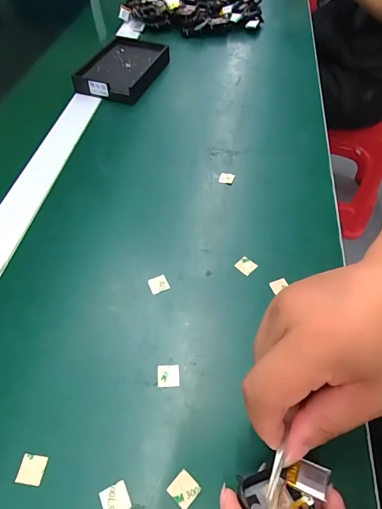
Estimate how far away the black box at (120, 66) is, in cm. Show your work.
Edge pixels: (77, 71), (163, 70)
Physical size ≈ 12.5 cm
Size in the image = √((163 - 77)² + (71 - 70)²) = 86 px
Focal length ≈ 340 px
Distance = focal length × physical size / size in the image = 340 × 12.5 / 86 = 49.4 cm
